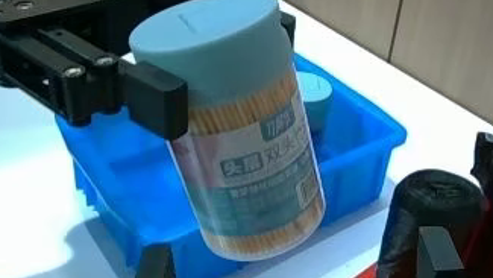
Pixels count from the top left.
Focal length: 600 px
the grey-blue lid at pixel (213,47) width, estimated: 3.8 cm
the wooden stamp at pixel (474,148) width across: No wooden stamp in view
